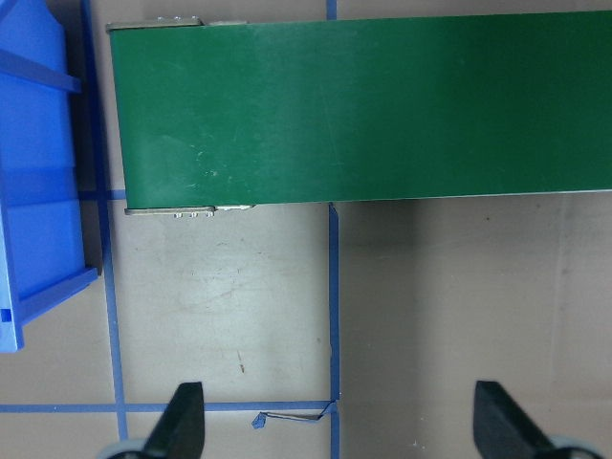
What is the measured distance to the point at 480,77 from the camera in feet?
1.230

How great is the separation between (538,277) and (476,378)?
0.129 metres

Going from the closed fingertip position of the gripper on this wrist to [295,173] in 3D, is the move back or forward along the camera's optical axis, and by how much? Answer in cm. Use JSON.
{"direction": "forward", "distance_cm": 22.5}

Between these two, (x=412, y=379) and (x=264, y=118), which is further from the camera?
(x=412, y=379)

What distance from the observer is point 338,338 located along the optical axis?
48.2 centimetres

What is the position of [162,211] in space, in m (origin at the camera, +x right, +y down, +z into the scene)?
(-0.129, -0.017, 0.391)

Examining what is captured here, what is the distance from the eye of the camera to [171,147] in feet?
1.257

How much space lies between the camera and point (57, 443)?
502mm

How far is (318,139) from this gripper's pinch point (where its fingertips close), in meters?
0.261

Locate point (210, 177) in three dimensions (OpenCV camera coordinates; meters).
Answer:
(-0.085, -0.047, 0.386)

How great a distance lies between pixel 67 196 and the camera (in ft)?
1.421

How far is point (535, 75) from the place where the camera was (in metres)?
0.375

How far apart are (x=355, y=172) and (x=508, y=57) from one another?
16.0cm

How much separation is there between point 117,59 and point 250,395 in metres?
0.361

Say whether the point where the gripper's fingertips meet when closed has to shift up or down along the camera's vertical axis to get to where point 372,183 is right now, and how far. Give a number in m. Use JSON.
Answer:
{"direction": "up", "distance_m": 0.099}

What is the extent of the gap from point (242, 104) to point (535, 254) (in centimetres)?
33.7

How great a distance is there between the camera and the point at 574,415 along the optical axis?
496mm

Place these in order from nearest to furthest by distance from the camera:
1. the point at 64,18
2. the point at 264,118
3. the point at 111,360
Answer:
the point at 264,118 → the point at 64,18 → the point at 111,360

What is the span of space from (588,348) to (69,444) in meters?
0.590

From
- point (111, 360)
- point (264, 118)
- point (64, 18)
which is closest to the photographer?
point (264, 118)

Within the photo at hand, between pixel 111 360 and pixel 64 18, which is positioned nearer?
pixel 64 18

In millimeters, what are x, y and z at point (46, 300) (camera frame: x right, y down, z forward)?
(-223, 59, 377)

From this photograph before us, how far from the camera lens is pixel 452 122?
38.0 centimetres

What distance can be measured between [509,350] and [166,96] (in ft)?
1.418

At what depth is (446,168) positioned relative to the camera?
0.385 metres

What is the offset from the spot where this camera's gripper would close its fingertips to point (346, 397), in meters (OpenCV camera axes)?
(0.030, 0.127, 0.332)

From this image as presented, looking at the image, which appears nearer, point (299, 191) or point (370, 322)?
point (299, 191)
